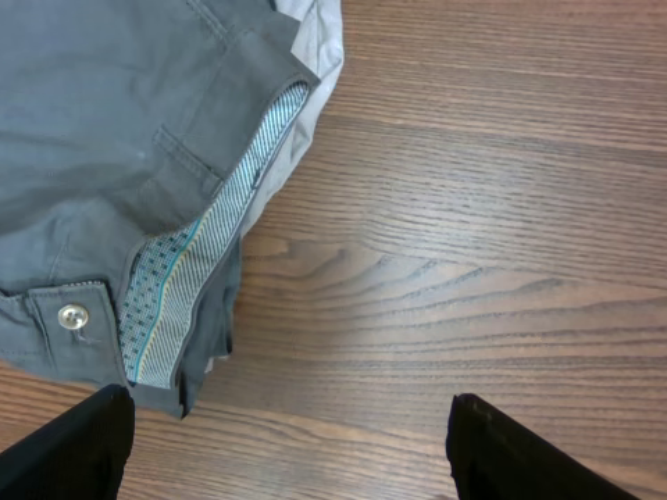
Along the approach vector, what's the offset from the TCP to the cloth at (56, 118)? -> Approximately 17.5 cm
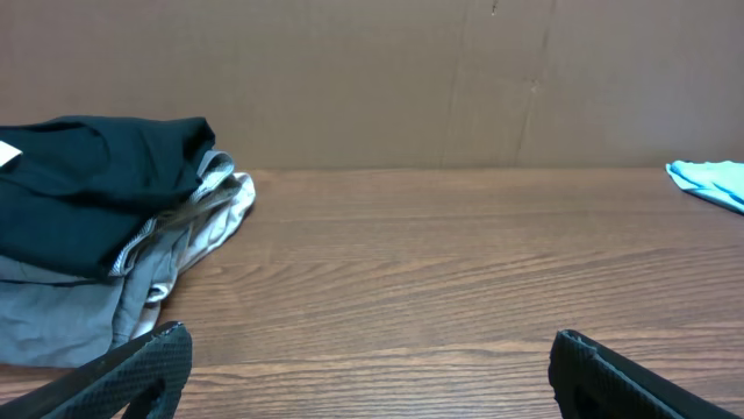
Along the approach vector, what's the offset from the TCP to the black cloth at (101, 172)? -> Approximately 19.4 cm
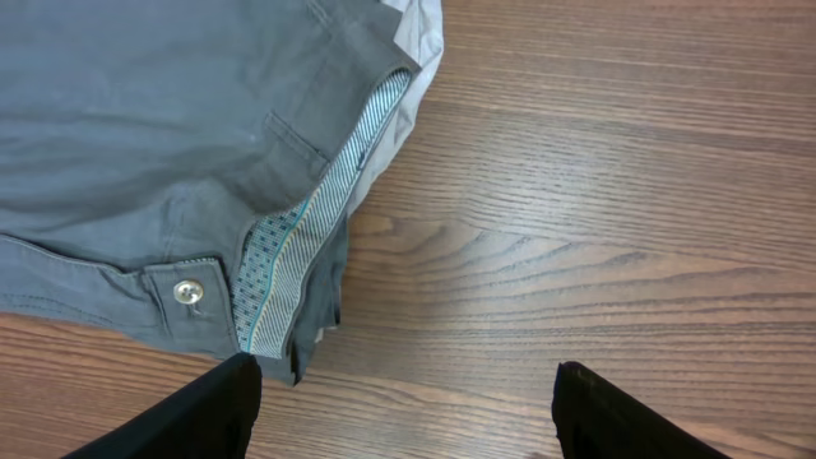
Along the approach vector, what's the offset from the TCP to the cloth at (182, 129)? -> Approximately 16.6 cm
